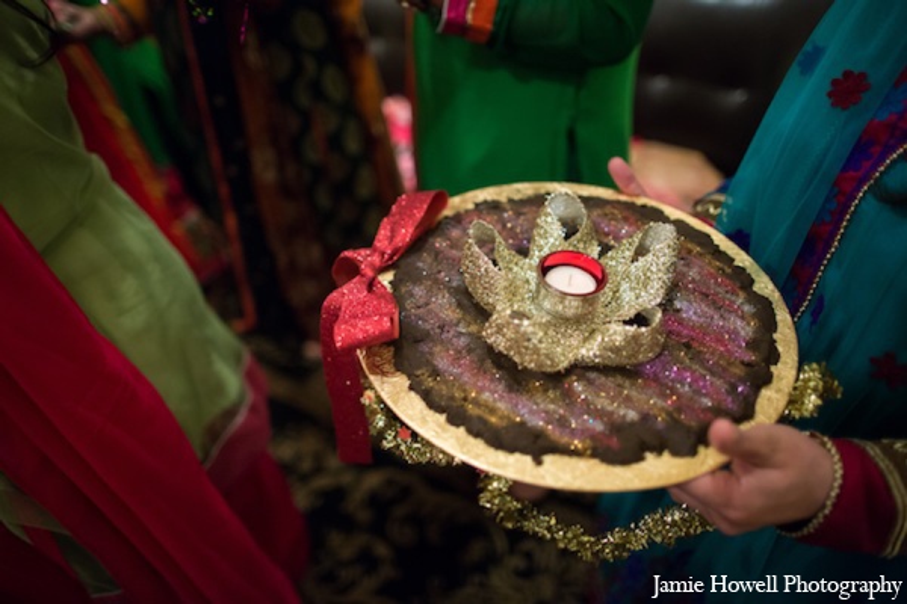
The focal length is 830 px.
Query: The round platter width?
A) 0.600 m
B) 0.402 m
C) 0.180 m
D) 0.269 m
Result: D
Query: depth from camera for the round platter
A) 0.373 m
B) 0.539 m
Result: B
Query: I'd like the real length of the red ribbon bow, please.
A) 0.107 m
B) 0.205 m
C) 0.056 m
Result: B
